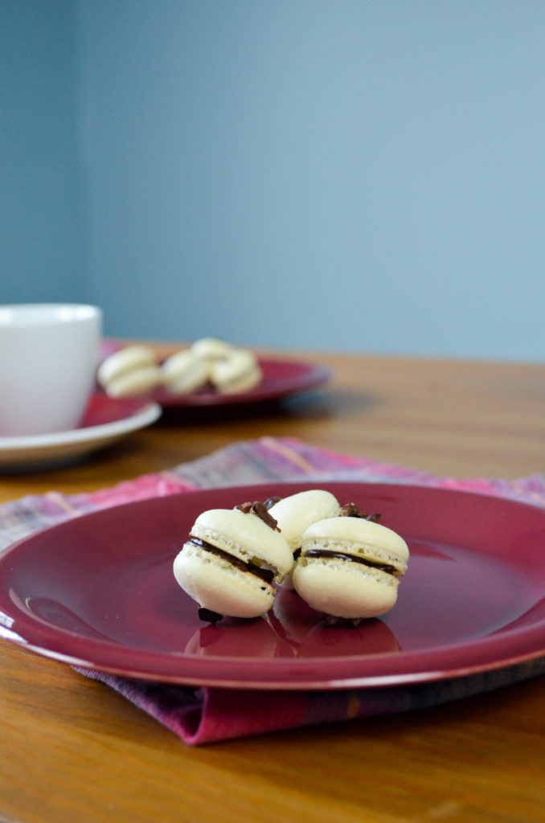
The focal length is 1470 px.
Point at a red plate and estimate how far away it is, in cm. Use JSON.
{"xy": [265, 391], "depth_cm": 101.5}
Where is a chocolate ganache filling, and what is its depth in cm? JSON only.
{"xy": [351, 558], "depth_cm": 51.0}
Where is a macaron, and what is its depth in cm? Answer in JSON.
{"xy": [233, 562], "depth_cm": 50.8}
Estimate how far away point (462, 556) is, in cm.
58.3
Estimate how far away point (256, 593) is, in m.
0.502
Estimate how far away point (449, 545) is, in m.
0.596
